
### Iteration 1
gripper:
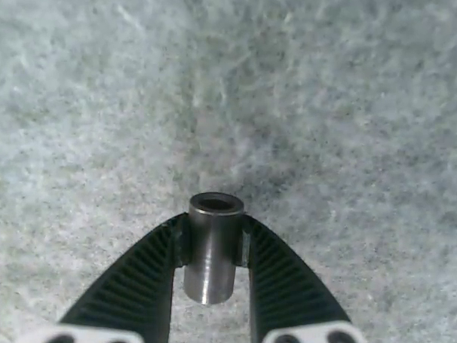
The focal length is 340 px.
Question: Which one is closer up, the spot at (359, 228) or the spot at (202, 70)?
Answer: The spot at (202, 70)


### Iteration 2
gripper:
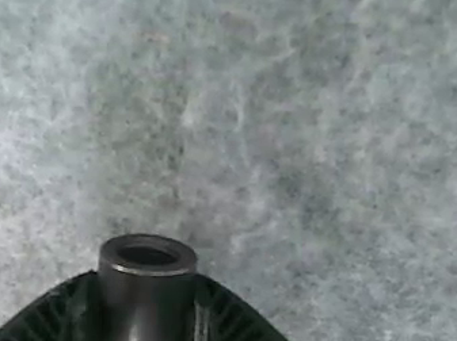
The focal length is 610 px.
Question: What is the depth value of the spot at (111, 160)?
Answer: About 5.0 in

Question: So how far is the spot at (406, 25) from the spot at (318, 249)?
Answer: About 1.9 in


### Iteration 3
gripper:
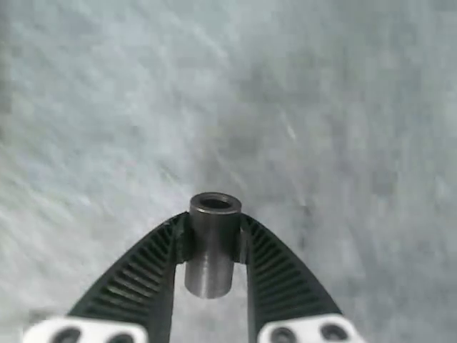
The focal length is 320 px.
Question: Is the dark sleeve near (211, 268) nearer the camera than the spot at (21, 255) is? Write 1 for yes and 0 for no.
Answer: 1

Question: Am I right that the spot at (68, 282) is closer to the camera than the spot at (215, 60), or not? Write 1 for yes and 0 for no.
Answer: 0

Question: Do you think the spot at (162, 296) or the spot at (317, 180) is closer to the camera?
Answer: The spot at (162, 296)

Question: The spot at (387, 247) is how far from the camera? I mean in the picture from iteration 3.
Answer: About 5.6 in

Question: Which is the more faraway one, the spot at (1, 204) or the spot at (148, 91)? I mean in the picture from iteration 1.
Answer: The spot at (1, 204)

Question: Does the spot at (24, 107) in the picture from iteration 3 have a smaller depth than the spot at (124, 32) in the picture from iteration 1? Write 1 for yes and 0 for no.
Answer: 0

